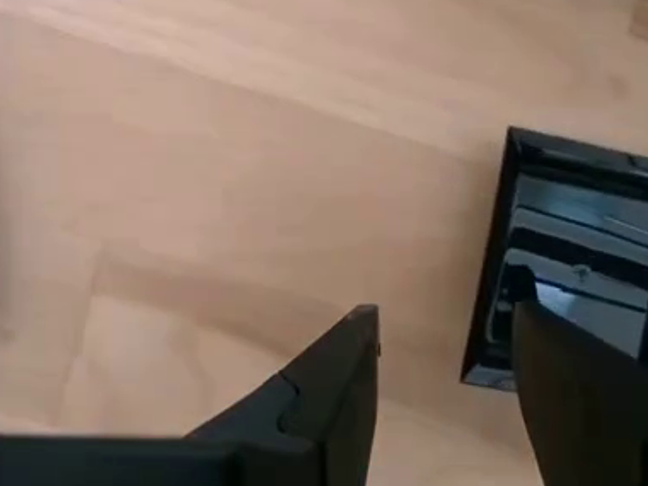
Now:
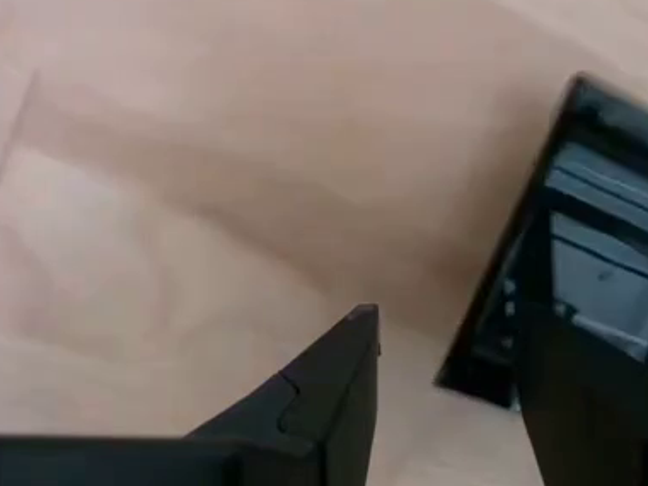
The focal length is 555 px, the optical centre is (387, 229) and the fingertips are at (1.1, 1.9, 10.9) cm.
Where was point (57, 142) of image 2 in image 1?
[123, 290]
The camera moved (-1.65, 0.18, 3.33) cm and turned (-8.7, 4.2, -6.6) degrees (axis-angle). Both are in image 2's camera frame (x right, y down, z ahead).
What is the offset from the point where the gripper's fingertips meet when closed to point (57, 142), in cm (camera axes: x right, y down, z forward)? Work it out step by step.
In image 1: (123, 290)
Lens distortion: small
Without the rotation = (123, 290) rotated by (8.7, -4.2, 6.6) degrees = (71, 172)
Disparity in y = 172 - 142 = 30 px
Pixels from centre = 172 - 229 = -57 px
Depth = (focal length × move down - pixels from centre × move ahead) / disparity = (555 × 0.18 - (-57) × 3.33) / 30 = (99.9 - (-189.81)) / 30 = 289.71 / 30 = 9.7 cm
Right of the camera = (x - centre x) × depth / focal length = (57 - 387) × 9.7 / 555 = -5.8 cm
Down from the camera = (y - centre y) × depth / focal length = (142 - 229) × 9.7 / 555 = -1.5 cm
From the fingertips = (right, down, depth) - fingertips = (-5.8, -1.5, 9.7) - (1.1, 1.9, 10.9) = (-6.9, -3.4, -1.2) cm
If I closed now, would that point be between the fingertips? no
